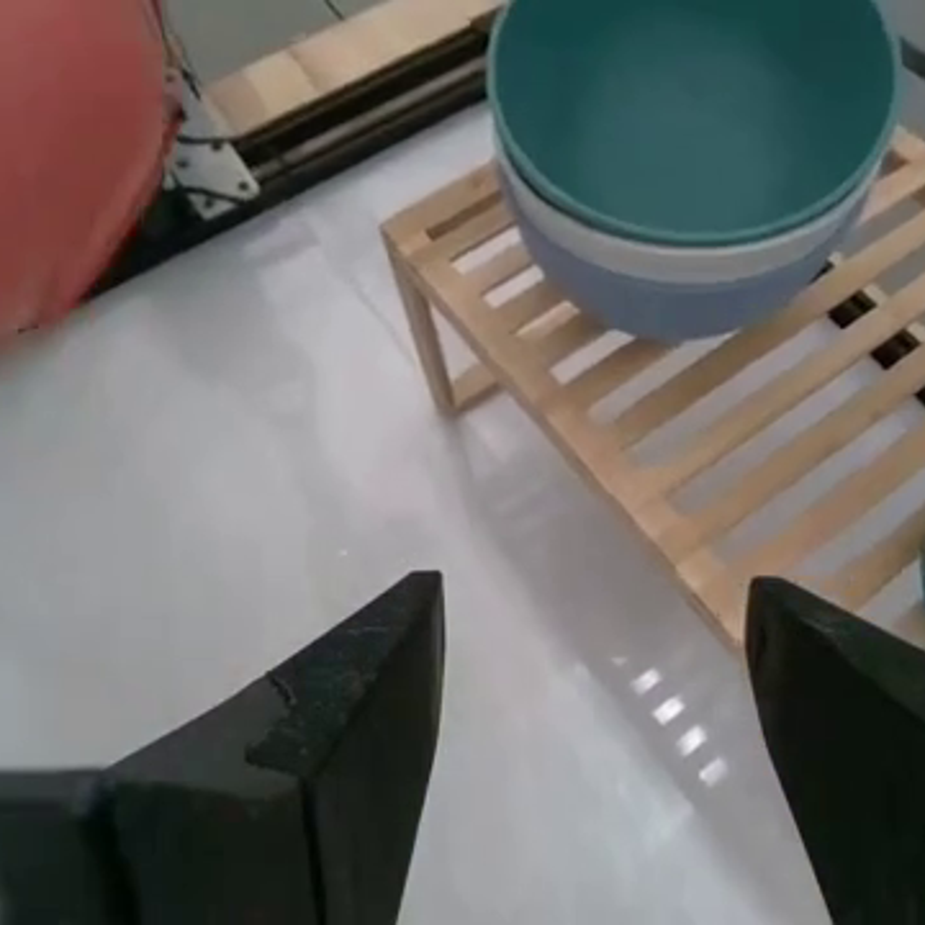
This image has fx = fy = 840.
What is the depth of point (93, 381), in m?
0.67
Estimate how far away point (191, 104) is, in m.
0.66
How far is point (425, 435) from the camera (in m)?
0.62
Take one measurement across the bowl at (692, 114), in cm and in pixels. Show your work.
True size ≈ 14.1 cm
Opposite edges: (497, 123), (892, 123)
Size in pixels = 892 - 497 = 395 px
